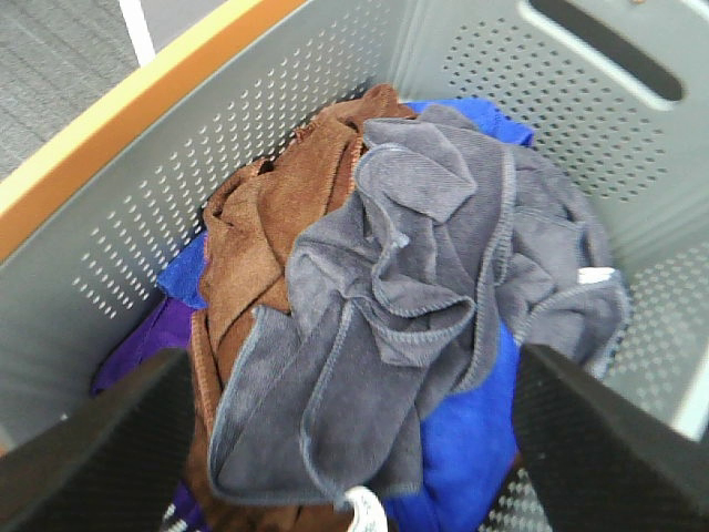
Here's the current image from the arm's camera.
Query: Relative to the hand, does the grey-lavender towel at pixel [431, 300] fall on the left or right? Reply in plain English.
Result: To line up with the grey-lavender towel at pixel [431, 300], the gripper must shift right.
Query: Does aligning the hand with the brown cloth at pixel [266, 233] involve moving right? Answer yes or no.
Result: No.
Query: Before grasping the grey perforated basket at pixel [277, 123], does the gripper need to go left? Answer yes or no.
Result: Yes.
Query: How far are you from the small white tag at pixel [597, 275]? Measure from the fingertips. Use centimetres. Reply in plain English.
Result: The Euclidean distance from the gripper fingertips to the small white tag at pixel [597, 275] is 29.2 centimetres.
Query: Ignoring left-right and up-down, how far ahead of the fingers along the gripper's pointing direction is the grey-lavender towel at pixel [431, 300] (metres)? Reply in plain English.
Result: The axial distance from the jaws to the grey-lavender towel at pixel [431, 300] is 0.182 metres.
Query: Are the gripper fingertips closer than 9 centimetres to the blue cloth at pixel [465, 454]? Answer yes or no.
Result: No.
